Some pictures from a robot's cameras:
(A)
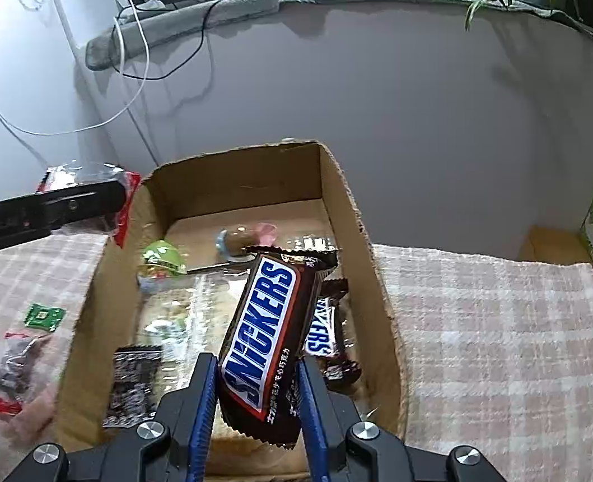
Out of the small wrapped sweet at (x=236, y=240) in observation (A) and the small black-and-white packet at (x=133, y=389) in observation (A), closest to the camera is the small black-and-white packet.
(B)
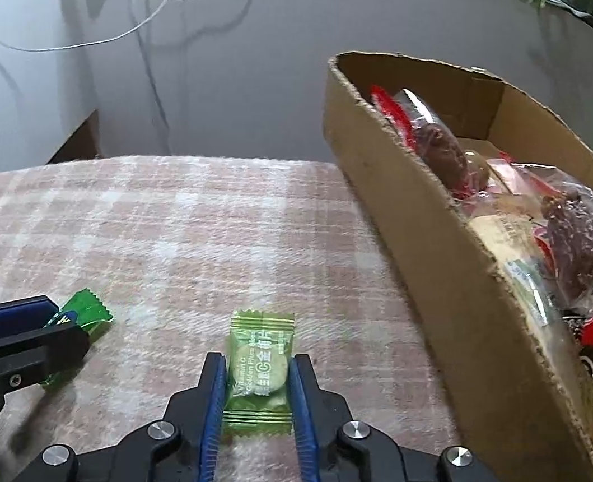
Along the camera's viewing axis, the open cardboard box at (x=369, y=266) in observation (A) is 18.7 centimeters out.
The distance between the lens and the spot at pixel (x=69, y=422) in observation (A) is 13.0 centimeters.
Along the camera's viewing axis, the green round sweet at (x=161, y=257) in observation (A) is 25.2 centimeters out.
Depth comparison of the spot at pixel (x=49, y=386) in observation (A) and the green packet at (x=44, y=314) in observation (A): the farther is the green packet at (x=44, y=314) in observation (A).
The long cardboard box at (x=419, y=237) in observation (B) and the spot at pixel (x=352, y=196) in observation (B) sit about 7.5 centimeters from each other.
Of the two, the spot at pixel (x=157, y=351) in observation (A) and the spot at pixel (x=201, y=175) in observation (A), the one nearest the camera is the spot at pixel (x=157, y=351) in observation (A).
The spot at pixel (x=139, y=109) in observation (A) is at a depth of 64.0 centimeters.
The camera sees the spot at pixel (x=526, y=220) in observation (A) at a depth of 62.7 centimeters.
